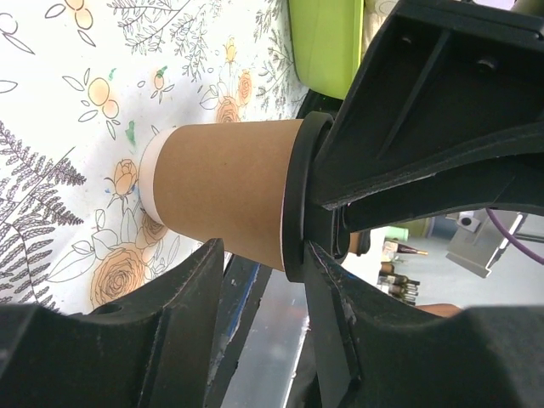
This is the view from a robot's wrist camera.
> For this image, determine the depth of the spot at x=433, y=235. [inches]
111.9 in.
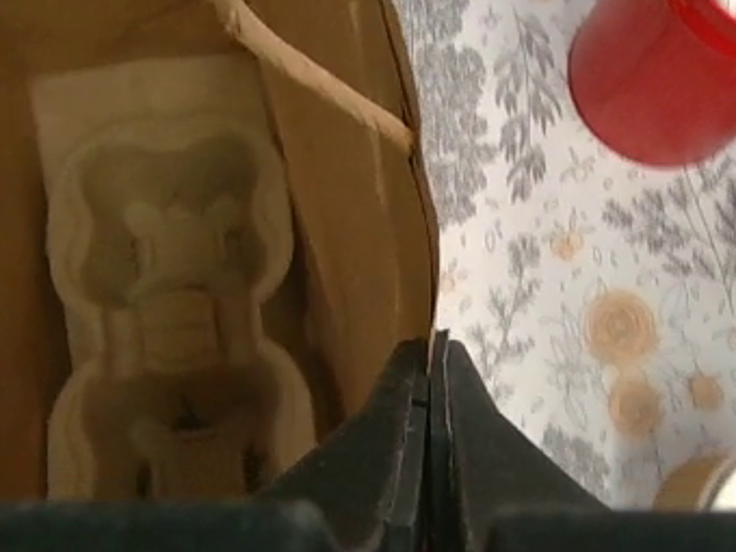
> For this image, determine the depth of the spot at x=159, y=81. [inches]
13.9 in.
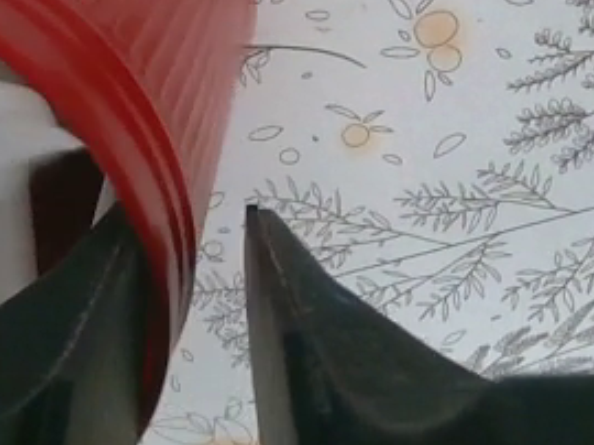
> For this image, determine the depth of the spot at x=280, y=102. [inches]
10.8 in.
